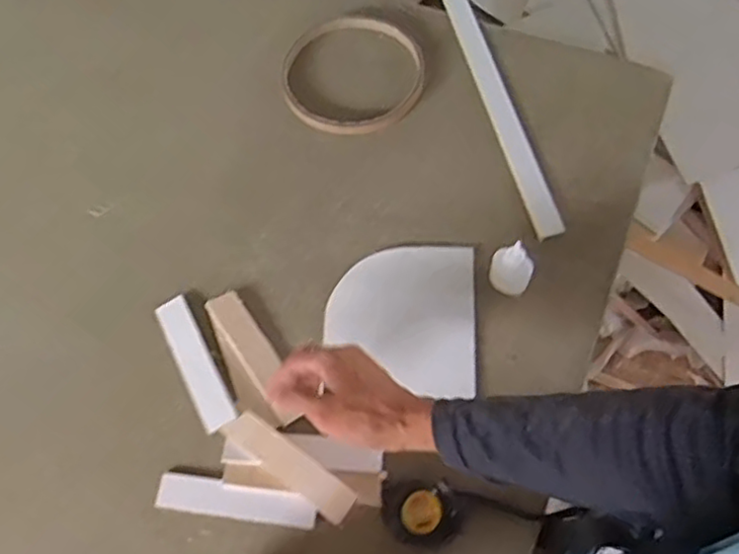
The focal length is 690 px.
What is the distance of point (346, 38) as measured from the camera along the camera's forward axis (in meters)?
0.83

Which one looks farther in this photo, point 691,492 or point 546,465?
point 546,465

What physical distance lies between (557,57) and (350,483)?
0.52 m

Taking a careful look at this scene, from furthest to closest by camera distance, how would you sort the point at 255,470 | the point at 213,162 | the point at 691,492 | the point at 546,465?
the point at 213,162 > the point at 255,470 > the point at 546,465 > the point at 691,492

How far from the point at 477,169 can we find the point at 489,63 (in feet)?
0.42

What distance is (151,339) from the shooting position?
69.8 cm

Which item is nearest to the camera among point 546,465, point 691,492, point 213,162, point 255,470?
point 691,492

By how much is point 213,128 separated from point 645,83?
482 millimetres

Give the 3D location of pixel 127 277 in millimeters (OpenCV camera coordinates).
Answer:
(-249, 1, 716)

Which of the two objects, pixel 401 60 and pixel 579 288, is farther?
pixel 401 60

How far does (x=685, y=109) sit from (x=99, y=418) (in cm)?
112.2

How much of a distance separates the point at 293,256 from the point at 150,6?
0.37 m

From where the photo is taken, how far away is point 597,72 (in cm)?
76.9

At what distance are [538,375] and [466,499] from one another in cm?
13.9

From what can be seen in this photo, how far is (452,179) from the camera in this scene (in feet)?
2.49

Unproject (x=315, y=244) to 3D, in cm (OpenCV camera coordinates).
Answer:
(-5.6, -3.5, 73.3)

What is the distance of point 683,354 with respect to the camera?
1.34 m

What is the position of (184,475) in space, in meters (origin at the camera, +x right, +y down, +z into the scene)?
(-0.173, 0.186, 0.648)

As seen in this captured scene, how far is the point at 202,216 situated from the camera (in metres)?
0.74

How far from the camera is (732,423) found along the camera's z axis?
1.364 ft

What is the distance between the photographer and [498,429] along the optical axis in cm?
49.3

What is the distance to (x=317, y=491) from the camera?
0.62m
